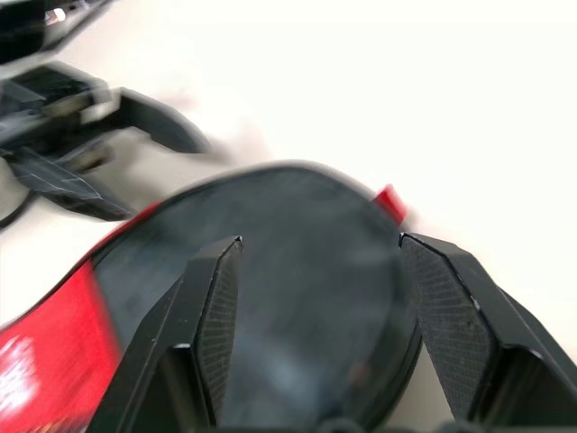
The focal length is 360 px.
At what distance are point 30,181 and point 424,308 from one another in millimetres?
192

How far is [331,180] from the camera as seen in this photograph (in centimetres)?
19.2

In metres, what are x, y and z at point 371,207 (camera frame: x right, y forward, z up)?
(0.044, 0.177, 0.004)

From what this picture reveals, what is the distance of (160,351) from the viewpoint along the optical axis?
0.059 metres

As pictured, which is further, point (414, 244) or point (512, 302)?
point (414, 244)

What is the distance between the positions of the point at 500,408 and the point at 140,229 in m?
0.193

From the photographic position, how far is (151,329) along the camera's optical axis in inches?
2.55

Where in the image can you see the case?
[289,271]

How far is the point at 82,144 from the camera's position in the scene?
8.25 inches

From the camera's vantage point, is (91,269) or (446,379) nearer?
(446,379)

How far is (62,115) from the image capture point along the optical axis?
194 millimetres

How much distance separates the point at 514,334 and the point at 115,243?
201 millimetres

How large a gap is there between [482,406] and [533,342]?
0.016 m

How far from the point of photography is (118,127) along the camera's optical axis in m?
0.234

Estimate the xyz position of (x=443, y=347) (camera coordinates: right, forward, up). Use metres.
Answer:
(0.035, 0.077, -0.029)

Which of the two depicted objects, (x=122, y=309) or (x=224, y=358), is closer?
(x=224, y=358)

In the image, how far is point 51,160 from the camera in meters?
0.187

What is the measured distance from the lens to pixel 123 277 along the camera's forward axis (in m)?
0.193
